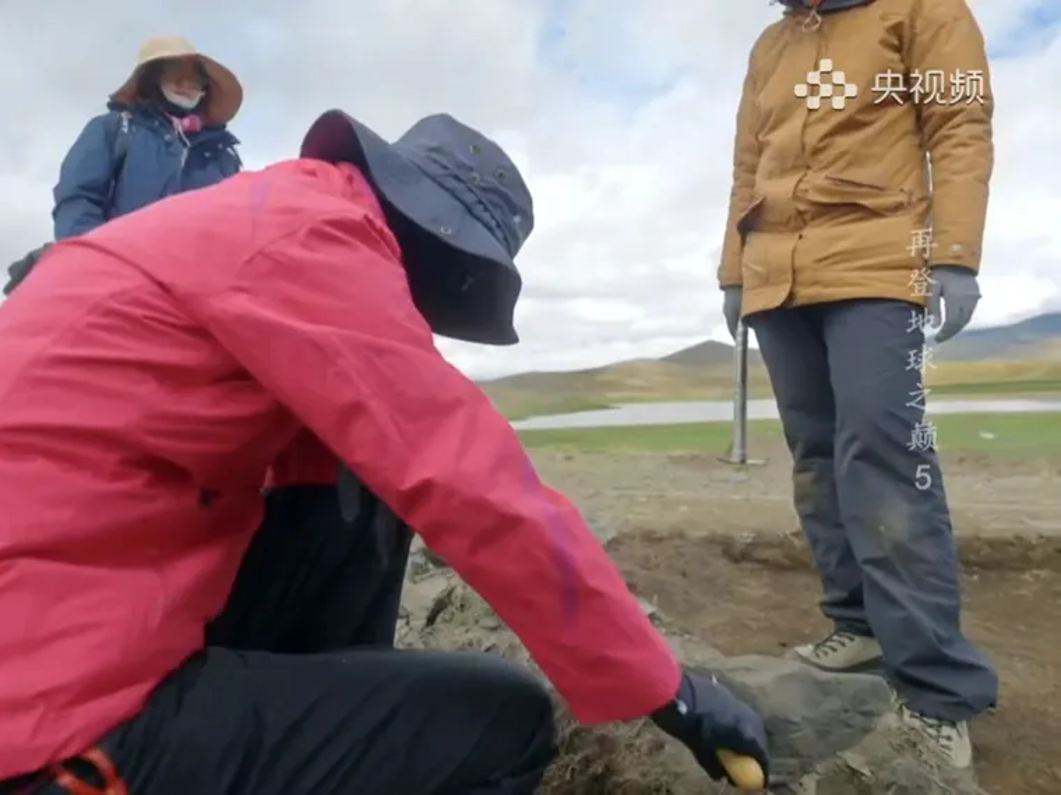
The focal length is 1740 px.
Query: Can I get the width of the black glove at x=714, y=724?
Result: about 0.09 meters
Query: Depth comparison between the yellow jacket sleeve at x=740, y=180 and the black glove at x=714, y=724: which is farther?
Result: the yellow jacket sleeve
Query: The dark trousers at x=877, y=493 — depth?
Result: about 3.11 meters
